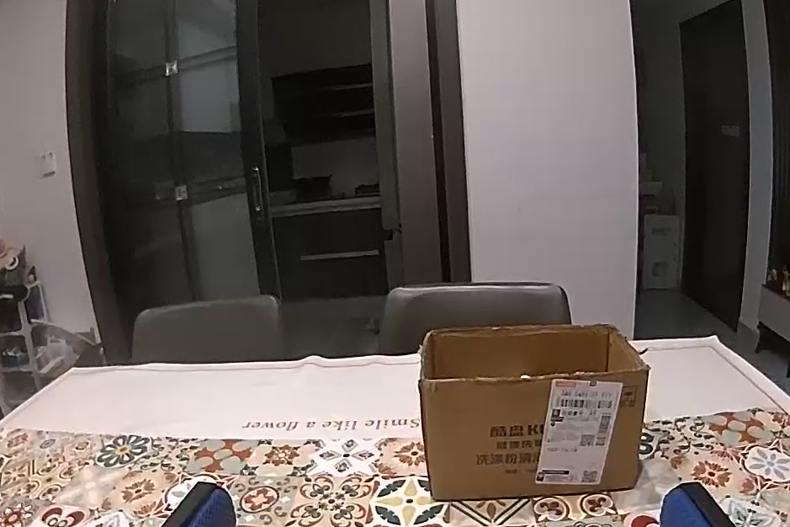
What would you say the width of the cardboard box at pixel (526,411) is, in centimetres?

~22.9 centimetres

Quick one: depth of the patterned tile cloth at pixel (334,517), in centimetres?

~53.8 centimetres

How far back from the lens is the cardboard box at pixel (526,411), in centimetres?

~50.9 centimetres

